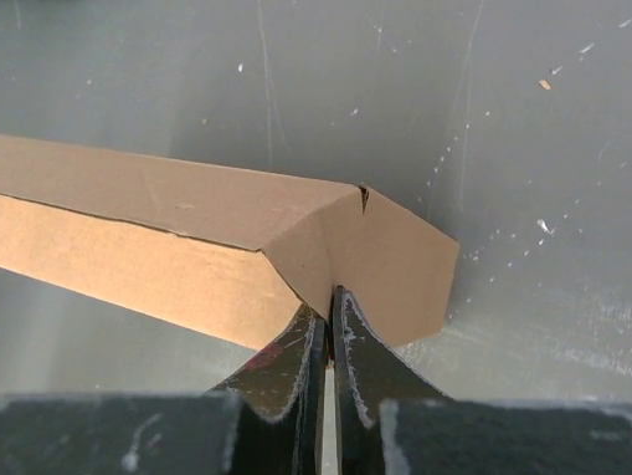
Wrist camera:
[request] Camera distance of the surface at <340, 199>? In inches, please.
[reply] 6.6 in
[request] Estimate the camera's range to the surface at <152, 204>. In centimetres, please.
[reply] 19.4 cm
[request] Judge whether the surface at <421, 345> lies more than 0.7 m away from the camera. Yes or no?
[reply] no
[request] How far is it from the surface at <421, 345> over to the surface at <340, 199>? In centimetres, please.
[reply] 20.5 cm
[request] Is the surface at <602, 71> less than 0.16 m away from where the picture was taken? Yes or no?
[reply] no
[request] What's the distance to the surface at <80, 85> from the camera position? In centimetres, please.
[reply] 48.3 cm
